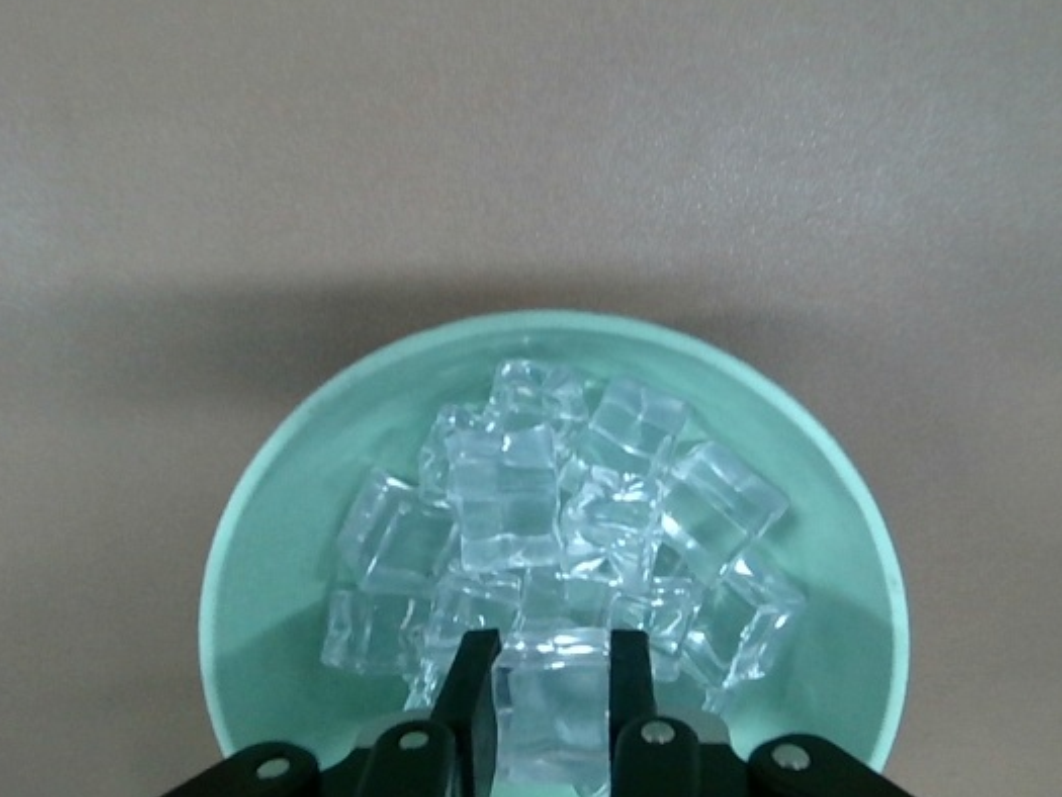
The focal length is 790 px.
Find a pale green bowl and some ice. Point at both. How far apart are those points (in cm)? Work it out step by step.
Pale green bowl: at (836, 686), depth ≈ 16.1 cm
Ice: at (719, 504), depth ≈ 17.0 cm
Offset across the image ≈ 4.3 cm
Depth offset = 17.0 - 16.1 = 0.9 cm
Straight-line distance = √(offset across the image² + depth offset²) = √(4.3² + 0.9²) = 4.4 cm
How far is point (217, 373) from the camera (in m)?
0.194
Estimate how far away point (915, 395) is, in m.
0.193
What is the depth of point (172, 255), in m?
0.189
